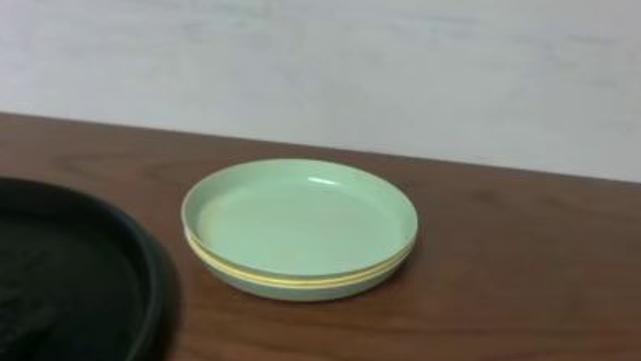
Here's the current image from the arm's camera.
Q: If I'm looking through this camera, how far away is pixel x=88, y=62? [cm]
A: Pixel x=88, y=62 is at a depth of 62.5 cm.
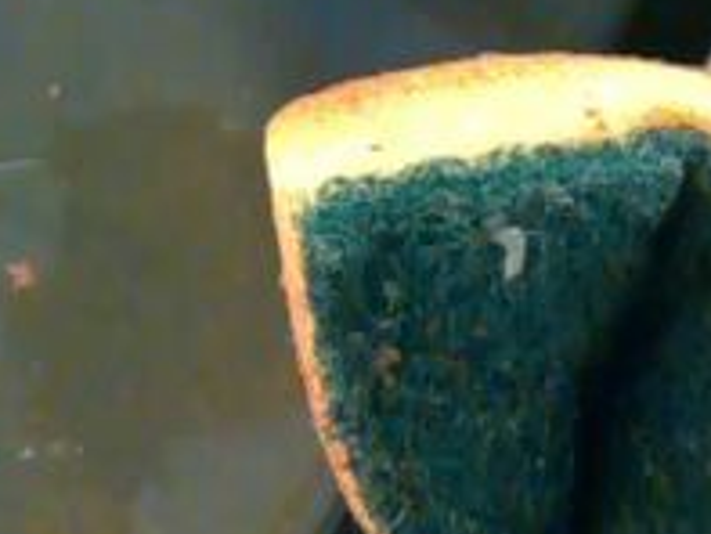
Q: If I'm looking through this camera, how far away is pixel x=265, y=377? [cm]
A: Pixel x=265, y=377 is at a depth of 24.6 cm.
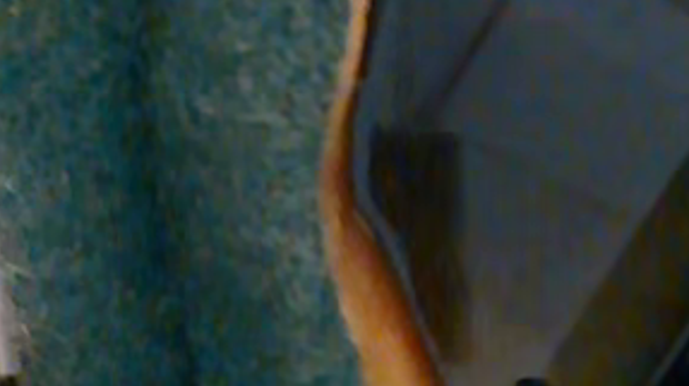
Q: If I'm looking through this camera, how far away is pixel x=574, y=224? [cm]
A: Pixel x=574, y=224 is at a depth of 11.3 cm.
